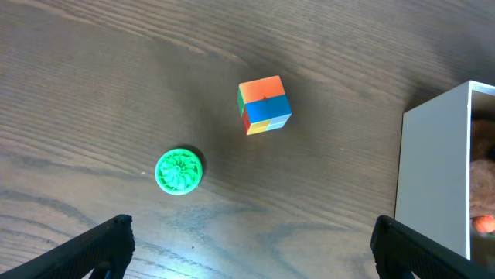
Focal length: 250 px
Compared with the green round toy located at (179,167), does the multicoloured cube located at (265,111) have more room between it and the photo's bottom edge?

Yes

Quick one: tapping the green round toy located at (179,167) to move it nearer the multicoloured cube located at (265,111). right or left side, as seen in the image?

Left

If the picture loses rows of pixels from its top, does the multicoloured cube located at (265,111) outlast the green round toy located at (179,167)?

No

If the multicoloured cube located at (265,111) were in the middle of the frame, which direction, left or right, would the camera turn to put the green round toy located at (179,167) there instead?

Left

